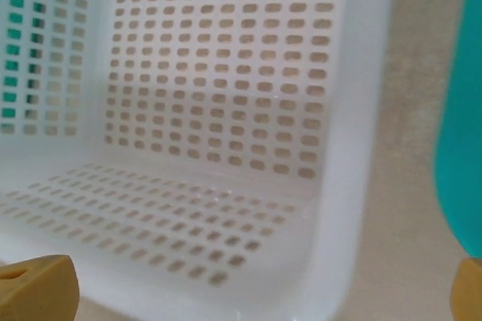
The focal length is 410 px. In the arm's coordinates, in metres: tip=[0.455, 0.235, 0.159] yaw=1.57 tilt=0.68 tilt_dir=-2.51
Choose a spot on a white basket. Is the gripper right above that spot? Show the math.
White basket: at (155, 111)
Spot straight below the gripper: (316, 244)
Gap right in the image ≈ -0.149 m
Gap up in the image ≈ 0.059 m
Image right, in the arm's axes = (cos(yaw), sin(yaw)) = (cos(1.57), sin(1.57)) = (0.001, 1.000)
Image up, in the arm's axes = (-sin(yaw), cos(yaw)) = (-1.000, 0.001)
Move = gap right × image right + gap up × image up = -0.149 × (0.001, 1.000) + 0.059 × (-1.000, 0.001) = (-0.059, -0.149) m
Goal = tip + move = (0.455, 0.235) + (-0.059, -0.149) = (0.396, 0.086) m
Length of the move = √((-0.059)² + (-0.149)²) = 0.160 m
Lined up (within 0.02 m)? 0.160 ≥ 0.02, so no
